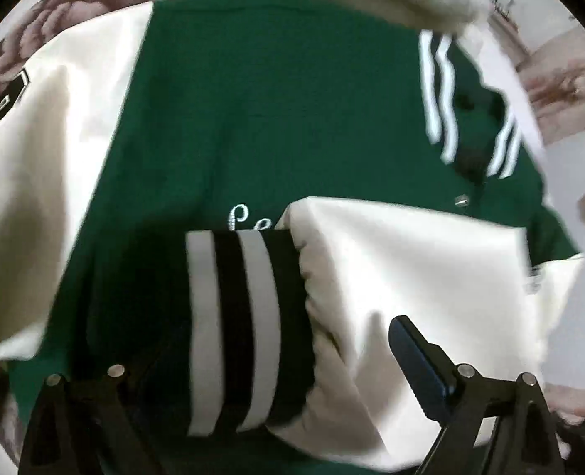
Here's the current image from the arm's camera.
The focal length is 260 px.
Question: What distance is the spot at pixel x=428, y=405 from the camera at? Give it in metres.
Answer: About 0.067 meters.

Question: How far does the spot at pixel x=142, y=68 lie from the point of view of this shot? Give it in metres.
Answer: About 0.098 meters.

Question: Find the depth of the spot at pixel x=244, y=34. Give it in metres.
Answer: About 0.116 meters.

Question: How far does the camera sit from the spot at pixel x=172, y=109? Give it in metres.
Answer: About 0.106 meters.

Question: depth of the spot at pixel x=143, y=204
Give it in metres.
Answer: About 0.101 meters.

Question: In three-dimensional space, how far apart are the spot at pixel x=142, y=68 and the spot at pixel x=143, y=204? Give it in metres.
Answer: About 0.079 meters.

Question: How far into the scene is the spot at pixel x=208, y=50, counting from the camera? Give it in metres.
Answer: About 0.110 meters.

